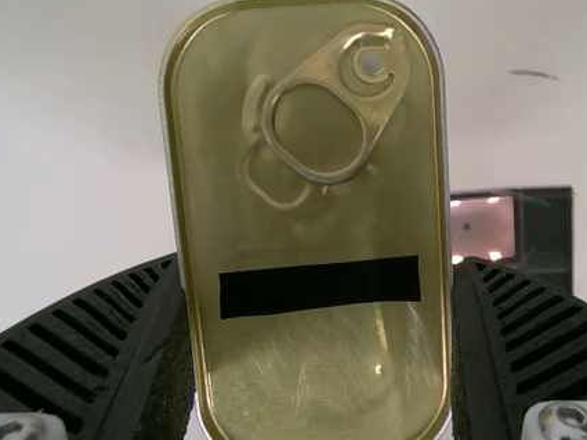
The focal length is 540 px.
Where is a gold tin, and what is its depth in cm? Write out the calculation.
Pixel: (311, 223)
Edges: (175, 242), (448, 223)
Apparent size = √((448 - 175)² + (242 - 223)²) = 274 px
Physical size ≈ 5.7 cm
Distance from the camera = focal length × physical size / apparent size = 540 × 5.7 / 274 = 11.2 cm
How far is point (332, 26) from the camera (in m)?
0.107
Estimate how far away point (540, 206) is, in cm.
27.3
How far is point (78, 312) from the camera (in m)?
0.097
